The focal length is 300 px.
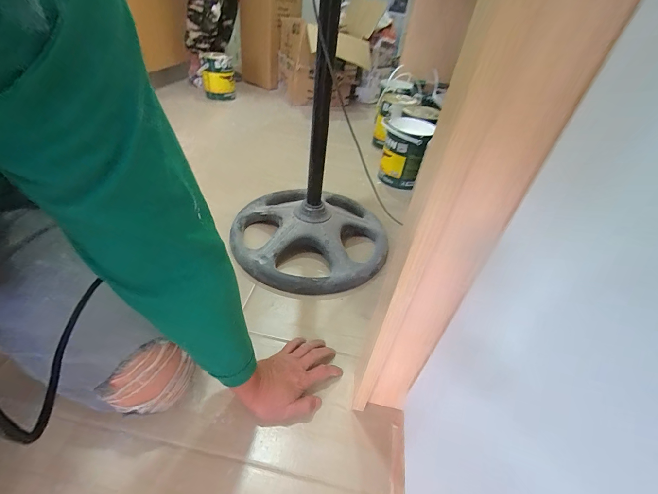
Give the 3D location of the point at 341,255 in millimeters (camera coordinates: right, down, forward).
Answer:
(31, 20, 741)

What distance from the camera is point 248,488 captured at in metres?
0.413

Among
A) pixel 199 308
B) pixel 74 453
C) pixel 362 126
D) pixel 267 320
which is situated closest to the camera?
pixel 199 308

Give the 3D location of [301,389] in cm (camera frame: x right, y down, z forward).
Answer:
(-4.4, 23.1, 49.2)

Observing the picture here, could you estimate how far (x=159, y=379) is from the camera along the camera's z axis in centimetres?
40.3

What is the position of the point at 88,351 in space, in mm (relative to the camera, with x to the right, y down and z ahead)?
(-291, 126, 368)

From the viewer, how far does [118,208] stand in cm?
21.7

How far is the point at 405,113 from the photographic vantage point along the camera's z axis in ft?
4.078

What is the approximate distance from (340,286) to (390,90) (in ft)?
4.267

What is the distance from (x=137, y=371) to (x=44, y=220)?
21.6cm

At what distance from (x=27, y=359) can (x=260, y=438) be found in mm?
318

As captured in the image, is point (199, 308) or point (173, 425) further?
point (173, 425)

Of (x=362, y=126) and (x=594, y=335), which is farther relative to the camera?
(x=362, y=126)

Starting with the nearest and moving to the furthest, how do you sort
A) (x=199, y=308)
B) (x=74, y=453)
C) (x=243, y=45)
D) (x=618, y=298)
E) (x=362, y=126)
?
1. (x=199, y=308)
2. (x=618, y=298)
3. (x=74, y=453)
4. (x=362, y=126)
5. (x=243, y=45)

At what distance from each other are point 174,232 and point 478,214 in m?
0.270

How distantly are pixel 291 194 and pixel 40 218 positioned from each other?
623 mm

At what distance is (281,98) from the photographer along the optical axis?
188.9 centimetres

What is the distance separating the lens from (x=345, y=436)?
0.475 metres

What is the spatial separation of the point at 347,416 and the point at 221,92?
71.49 inches

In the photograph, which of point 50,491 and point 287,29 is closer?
point 50,491

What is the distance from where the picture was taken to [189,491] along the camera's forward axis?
15.92 inches

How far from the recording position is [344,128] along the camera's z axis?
4.967ft

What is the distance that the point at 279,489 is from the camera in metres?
0.416
